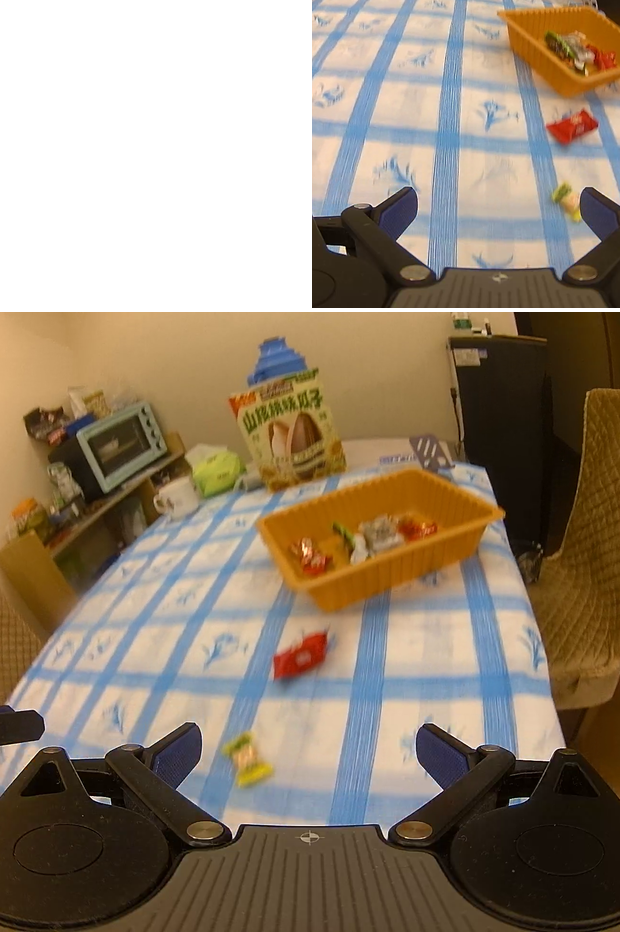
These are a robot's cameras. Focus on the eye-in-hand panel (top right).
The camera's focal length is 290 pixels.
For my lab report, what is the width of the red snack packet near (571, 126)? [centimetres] 3.4 centimetres
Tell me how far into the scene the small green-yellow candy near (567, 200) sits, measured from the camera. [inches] 12.5 inches
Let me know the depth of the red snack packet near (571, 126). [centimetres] 38.4 centimetres
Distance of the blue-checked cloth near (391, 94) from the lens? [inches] 15.4 inches
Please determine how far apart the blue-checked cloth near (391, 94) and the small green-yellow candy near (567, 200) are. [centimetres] 27.9 centimetres
